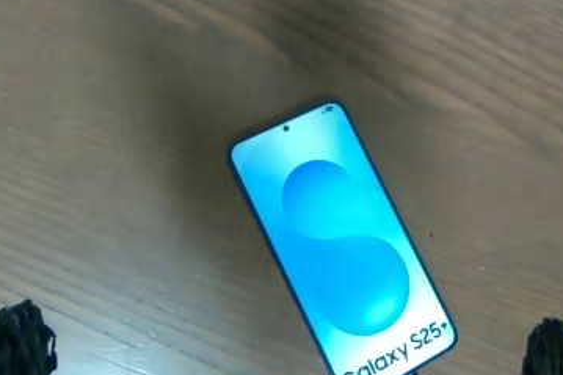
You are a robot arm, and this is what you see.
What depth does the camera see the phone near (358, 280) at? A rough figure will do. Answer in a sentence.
The range from the camera to the phone near (358, 280) is 28 centimeters.
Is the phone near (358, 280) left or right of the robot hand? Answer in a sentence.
The lateral correction needed for the phone near (358, 280) is to the right.
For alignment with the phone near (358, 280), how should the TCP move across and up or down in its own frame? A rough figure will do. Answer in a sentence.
To line the gripper up with the phone near (358, 280) in its own frame, it should move 4 centimeters to the right and 11 centimeters down.
